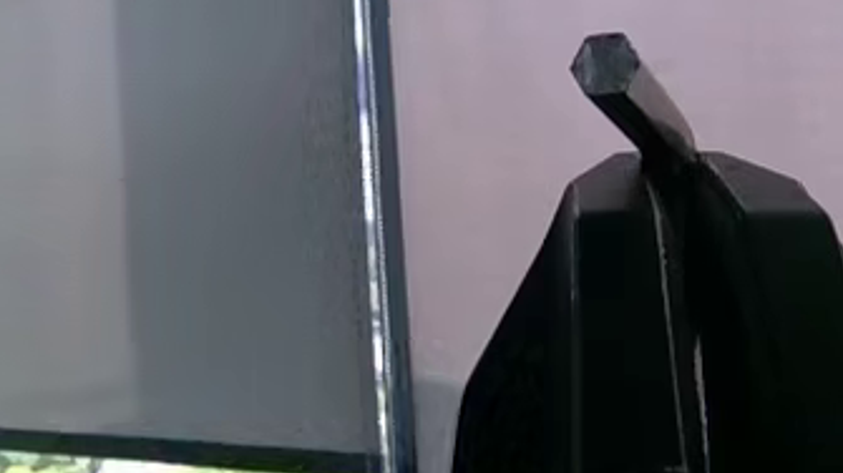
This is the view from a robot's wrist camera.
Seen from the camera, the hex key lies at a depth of 8.1 centimeters.
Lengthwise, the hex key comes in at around 1.4 centimeters.
